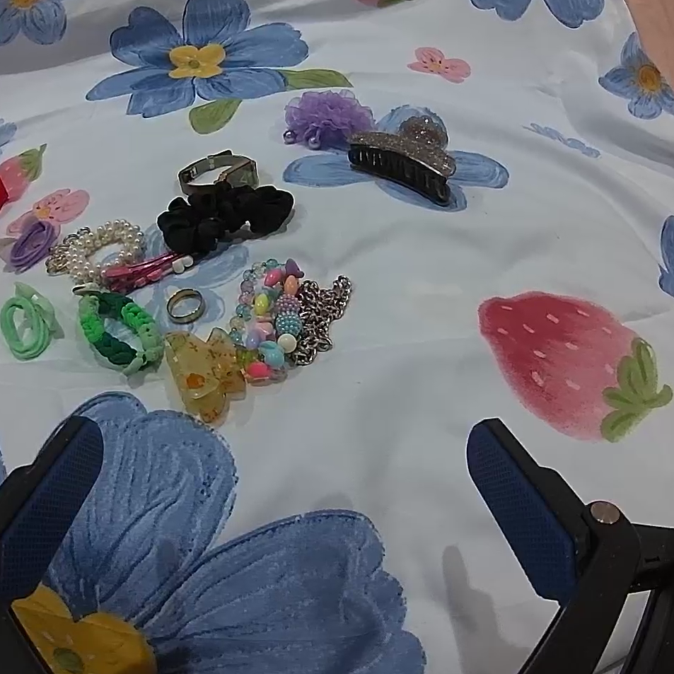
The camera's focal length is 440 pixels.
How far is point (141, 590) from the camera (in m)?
0.13
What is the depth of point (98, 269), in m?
0.28
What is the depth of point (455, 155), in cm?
34.9
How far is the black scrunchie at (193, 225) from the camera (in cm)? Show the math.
Actual span ≈ 8.9 cm
Opposite edges: (163, 234), (289, 193)
Apparent span = sqrt((289 - 163)^2 + (234 - 193)^2) = 133 px
Distance from the camera = focal length * actual span / apparent span = 440 * 8.9 / 133 = 29.4 cm
